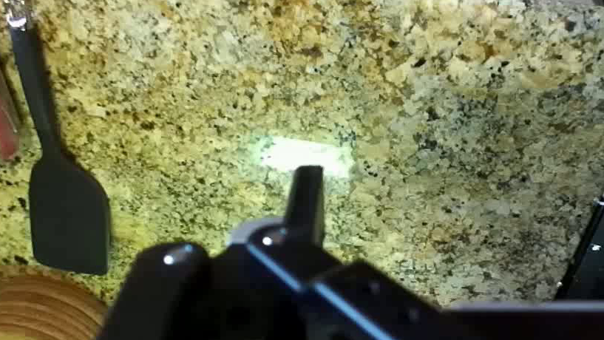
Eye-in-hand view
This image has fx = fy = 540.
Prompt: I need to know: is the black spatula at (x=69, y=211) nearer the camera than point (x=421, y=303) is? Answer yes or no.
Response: No

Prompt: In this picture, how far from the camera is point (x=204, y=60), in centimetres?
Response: Seen from the camera, point (x=204, y=60) lies at a depth of 52.4 cm.

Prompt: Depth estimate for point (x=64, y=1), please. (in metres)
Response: Point (x=64, y=1) is at a depth of 0.519 m.

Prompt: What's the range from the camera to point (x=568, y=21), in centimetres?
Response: Measured from the camera, point (x=568, y=21) is 42.3 cm away.

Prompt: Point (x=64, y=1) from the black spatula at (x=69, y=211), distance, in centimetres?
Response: The real-world distance between point (x=64, y=1) and the black spatula at (x=69, y=211) is approximately 26.6 cm.

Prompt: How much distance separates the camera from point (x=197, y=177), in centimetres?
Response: From the lens, point (x=197, y=177) is about 61.9 cm away.

